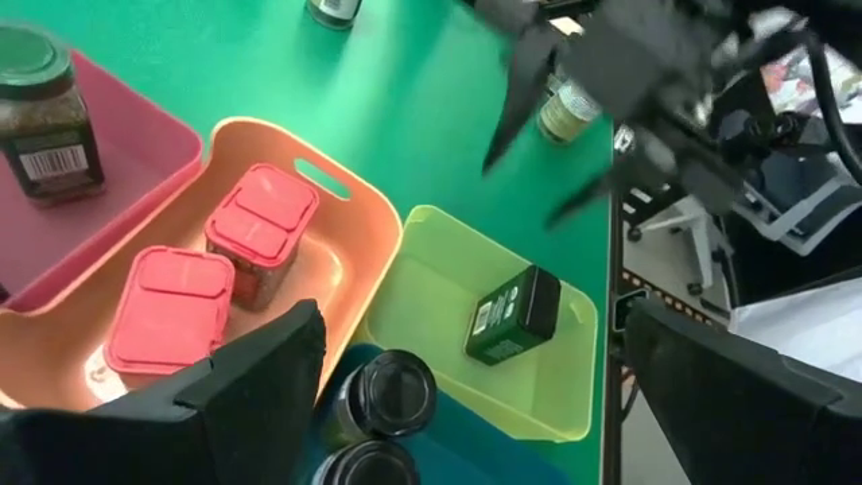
<question>How long does the black-lidded jar at <384, 406> measure from end to end (mm)? Answer in a sentence.</question>
<answer>That's around 56 millimetres.</answer>
<question>Quick check: width of the black-lidded jar at <384, 406> (mm)? Answer in a sentence.</question>
<answer>It measures about 38 millimetres.</answer>
<question>Say the depth of the green-lidded jar at <46, 128>. In mm, please. Tell me briefly.</question>
<answer>Approximately 235 millimetres.</answer>
